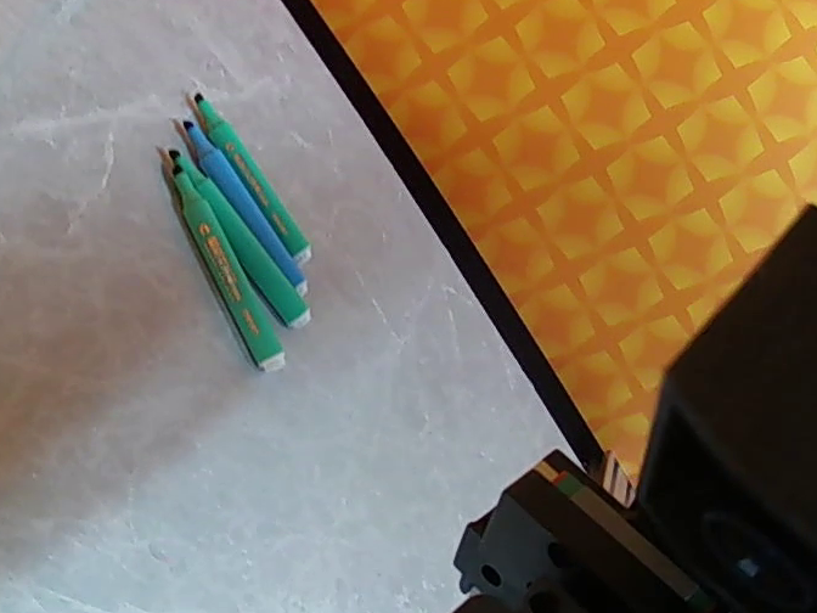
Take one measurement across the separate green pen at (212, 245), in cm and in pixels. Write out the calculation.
Real size ≈ 12.1 cm
Edge pixels: (174, 169), (275, 369)
Apparent size = √((275 − 174)² + (369 − 169)²) = 224 px
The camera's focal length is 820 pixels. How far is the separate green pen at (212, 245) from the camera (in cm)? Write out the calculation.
Distance from the camera = focal length × real size ÷ apparent size = 820 × 12.1 ÷ 224 = 44.3 cm
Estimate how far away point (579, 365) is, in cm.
78.6
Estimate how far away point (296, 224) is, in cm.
51.7
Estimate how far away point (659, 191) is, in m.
0.701
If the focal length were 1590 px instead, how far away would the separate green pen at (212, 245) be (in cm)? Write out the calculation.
Distance from the camera = focal length × real size ÷ apparent size = 1590 × 12.1 ÷ 224 = 85.9 cm
